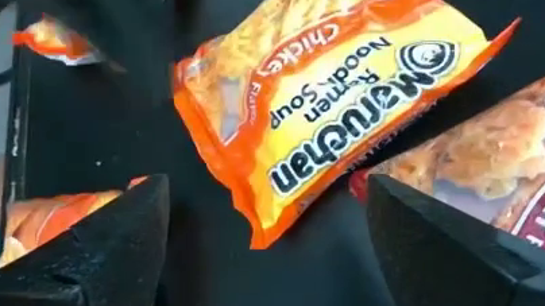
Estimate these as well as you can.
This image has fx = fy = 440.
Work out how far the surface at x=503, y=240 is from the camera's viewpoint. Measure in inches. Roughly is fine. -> 3
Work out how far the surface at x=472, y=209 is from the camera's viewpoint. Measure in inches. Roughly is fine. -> 6
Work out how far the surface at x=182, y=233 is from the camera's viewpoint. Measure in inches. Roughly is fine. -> 9
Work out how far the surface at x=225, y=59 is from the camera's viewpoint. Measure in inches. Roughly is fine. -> 9
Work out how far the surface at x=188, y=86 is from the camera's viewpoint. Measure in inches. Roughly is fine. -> 9
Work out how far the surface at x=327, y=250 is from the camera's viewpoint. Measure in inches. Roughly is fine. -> 8
